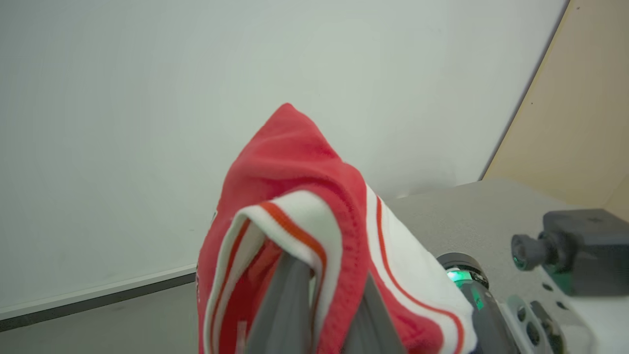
camera depth of pixel (x=231, y=32) - 50.0 centimeters.
pixel (x=134, y=92) depth value - 45.6 centimeters.
camera depth of pixel (x=500, y=77) - 90.4 centimeters.
pixel (x=112, y=210) compared to pixel (x=448, y=23), nearer - Pixel (x=112, y=210).
pixel (x=98, y=37) distance to camera - 39.1 centimeters.
